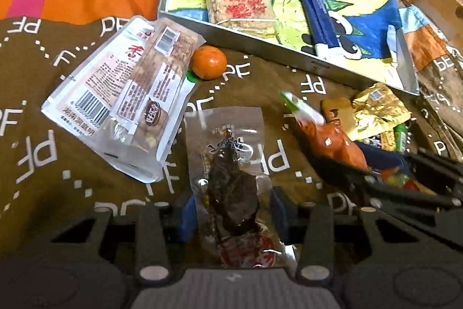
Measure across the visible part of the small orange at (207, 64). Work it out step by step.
Actual size: about 3.3 cm
Edges: (205, 80), (211, 46)
Apparent size = sqrt((211 - 205)^2 + (80 - 46)^2) = 35 px
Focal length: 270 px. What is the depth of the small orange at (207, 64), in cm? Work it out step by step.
Distance from the camera = focal length * actual size / apparent size = 270 * 3.3 / 35 = 25.5 cm
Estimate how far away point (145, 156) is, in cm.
16.4
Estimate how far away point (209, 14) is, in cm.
28.6
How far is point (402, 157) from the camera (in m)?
0.191
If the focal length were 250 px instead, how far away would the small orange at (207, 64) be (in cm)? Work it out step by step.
Distance from the camera = focal length * actual size / apparent size = 250 * 3.3 / 35 = 23.6 cm
